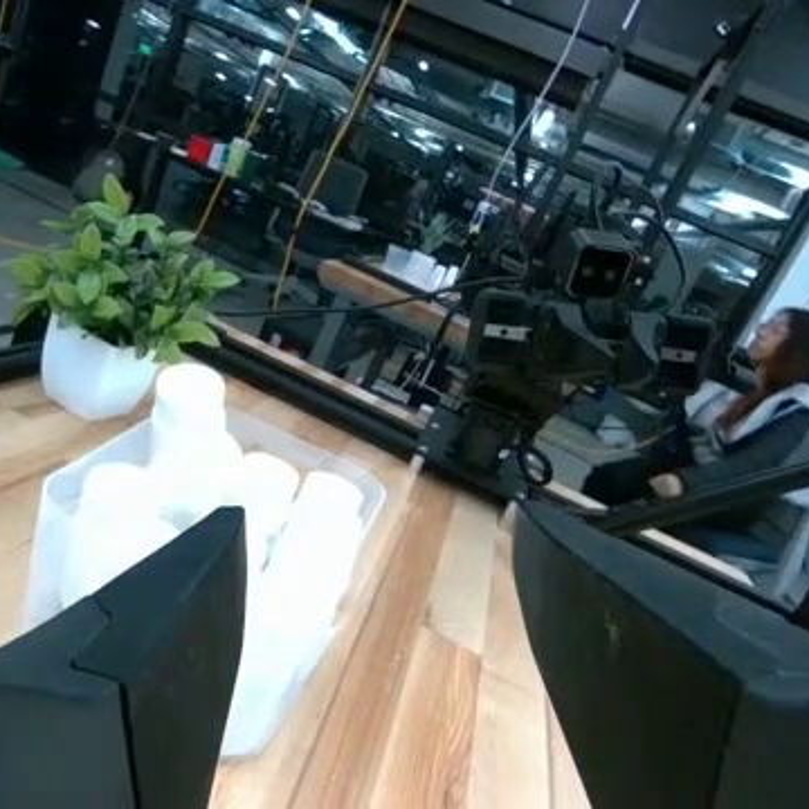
1. How far is the basket at 353,500 from me, looking through this camera? (in inches) Round it.
17in.
